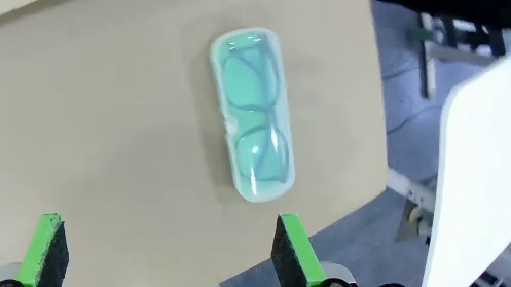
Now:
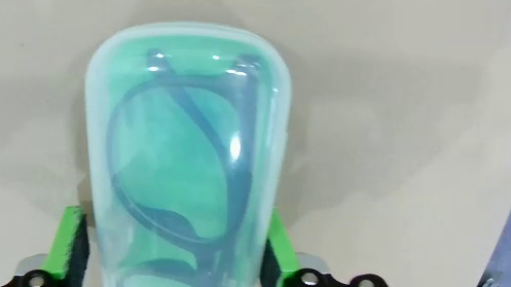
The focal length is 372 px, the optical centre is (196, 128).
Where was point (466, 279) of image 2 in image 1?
[376, 118]
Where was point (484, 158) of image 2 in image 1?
[354, 53]
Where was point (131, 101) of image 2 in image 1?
[225, 63]
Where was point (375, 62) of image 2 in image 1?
[295, 28]
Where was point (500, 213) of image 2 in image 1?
[375, 78]
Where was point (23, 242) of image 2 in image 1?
[167, 164]
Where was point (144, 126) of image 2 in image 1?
[232, 70]
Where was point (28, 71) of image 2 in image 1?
[168, 67]
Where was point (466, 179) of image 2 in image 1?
[349, 65]
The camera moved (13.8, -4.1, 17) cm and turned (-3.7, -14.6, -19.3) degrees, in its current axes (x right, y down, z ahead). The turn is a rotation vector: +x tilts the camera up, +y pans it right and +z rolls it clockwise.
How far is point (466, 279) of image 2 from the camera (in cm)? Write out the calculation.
In image 1: (376, 118)
Lens distortion: too large to triangulate
Estimated depth ≈ 17.3 cm
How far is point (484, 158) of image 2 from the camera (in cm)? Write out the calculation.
In image 1: (354, 53)
Lens distortion: too large to triangulate
Estimated depth ≈ 14.0 cm
